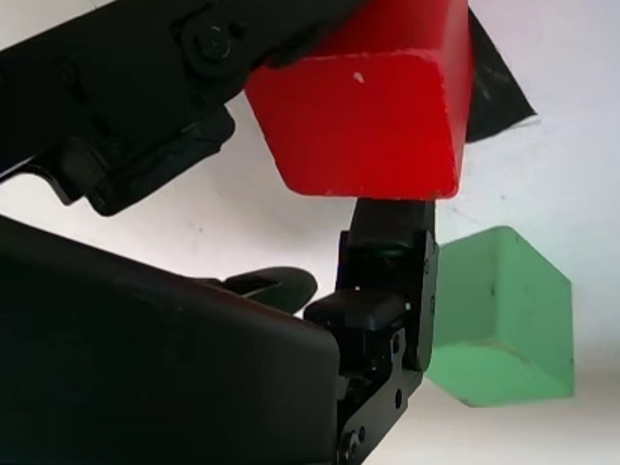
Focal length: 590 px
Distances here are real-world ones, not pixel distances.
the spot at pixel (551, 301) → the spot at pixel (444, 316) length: 43 millimeters.
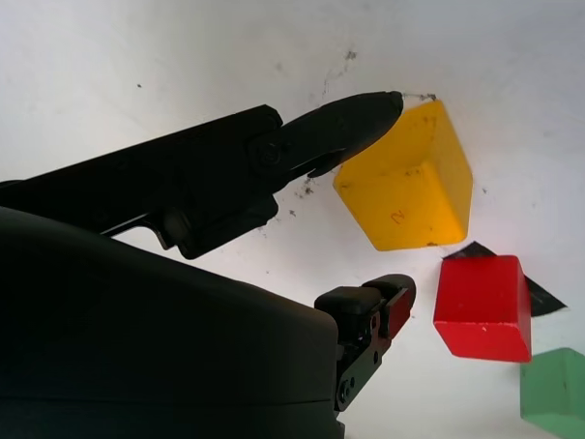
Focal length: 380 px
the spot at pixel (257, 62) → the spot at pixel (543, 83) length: 133 millimeters.
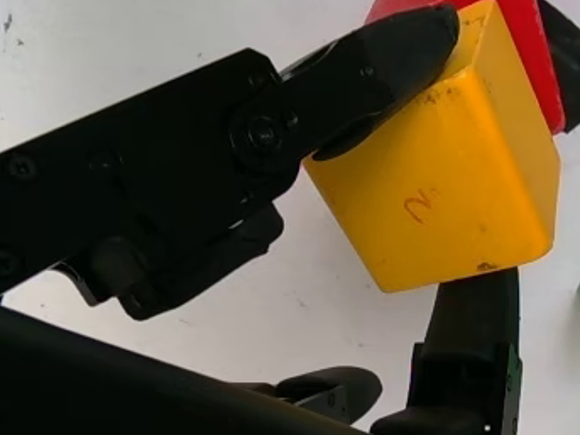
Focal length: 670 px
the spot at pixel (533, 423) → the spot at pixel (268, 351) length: 140 millimeters.
